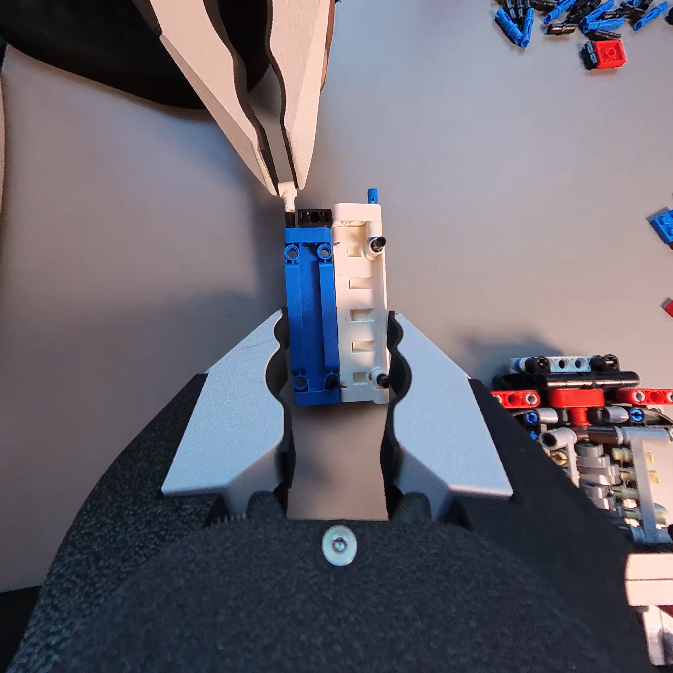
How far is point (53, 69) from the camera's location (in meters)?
0.19

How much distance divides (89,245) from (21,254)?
0.04 m

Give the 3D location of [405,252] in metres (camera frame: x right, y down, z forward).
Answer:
(0.041, -0.049, 0.172)

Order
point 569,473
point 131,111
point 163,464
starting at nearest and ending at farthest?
point 163,464
point 569,473
point 131,111

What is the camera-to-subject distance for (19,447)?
15.8 centimetres

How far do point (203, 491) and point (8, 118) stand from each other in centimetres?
27.2

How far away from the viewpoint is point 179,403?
0.271ft

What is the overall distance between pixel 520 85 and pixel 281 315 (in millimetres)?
214

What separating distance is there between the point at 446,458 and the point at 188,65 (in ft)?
0.53

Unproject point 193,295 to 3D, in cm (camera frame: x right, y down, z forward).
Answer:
(-8.1, -2.4, 17.0)

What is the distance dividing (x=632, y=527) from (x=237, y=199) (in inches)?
9.91

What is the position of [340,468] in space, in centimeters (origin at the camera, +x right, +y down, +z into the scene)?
(0.3, 7.0, 15.5)

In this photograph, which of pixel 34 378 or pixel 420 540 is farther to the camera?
pixel 34 378

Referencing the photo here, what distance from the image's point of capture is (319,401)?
147 mm

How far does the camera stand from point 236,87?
0.12 meters

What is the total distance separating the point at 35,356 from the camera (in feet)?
0.54

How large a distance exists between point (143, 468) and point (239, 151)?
13.3 centimetres

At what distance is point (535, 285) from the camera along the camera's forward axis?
0.17 meters

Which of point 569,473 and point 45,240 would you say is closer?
point 569,473

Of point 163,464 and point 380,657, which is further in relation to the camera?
point 163,464

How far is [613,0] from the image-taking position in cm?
18.8

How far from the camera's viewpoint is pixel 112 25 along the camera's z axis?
173 millimetres

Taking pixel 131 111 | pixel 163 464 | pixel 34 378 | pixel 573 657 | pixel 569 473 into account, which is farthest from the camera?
pixel 131 111
